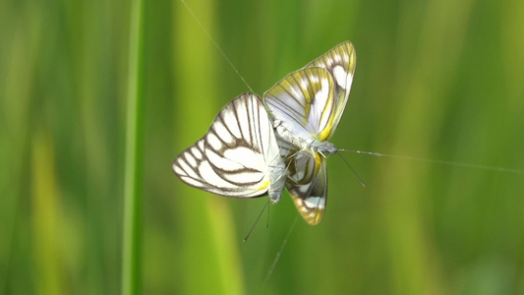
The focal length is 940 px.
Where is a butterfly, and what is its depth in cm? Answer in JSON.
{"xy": [312, 124], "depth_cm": 24.5}
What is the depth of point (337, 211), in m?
0.34
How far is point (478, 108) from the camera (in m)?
0.35
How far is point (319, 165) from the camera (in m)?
0.24
